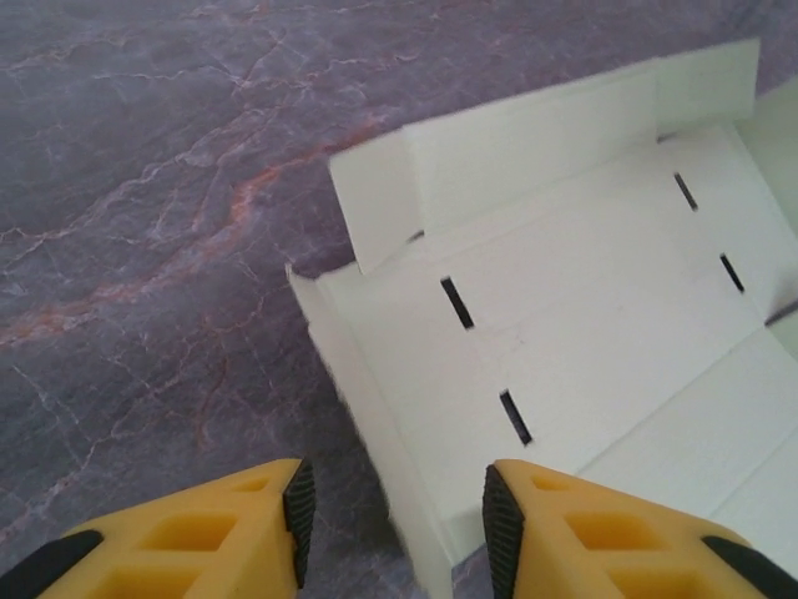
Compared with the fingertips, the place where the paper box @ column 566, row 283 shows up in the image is higher.
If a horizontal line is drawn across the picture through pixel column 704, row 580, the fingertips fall above it.
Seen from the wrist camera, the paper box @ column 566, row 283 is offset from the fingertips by 0.067 m right.
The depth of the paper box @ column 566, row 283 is 0.196 m.
